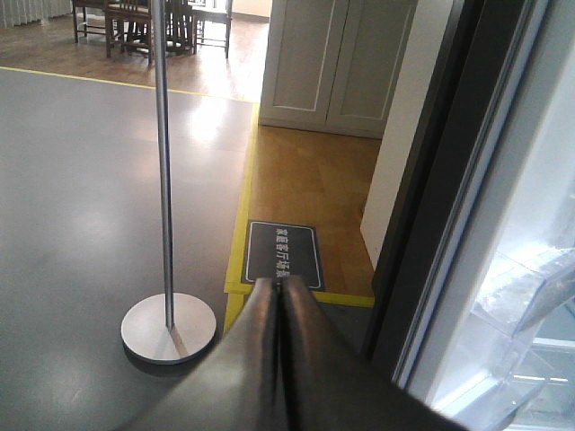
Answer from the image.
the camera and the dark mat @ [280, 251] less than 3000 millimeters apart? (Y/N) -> Y.
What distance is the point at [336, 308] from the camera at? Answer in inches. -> Maybe 60.3 inches.
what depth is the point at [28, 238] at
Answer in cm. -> It's 167.9 centimeters away.
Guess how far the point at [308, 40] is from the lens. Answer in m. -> Its depth is about 2.892 meters.
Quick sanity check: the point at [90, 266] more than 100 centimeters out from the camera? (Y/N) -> Y.
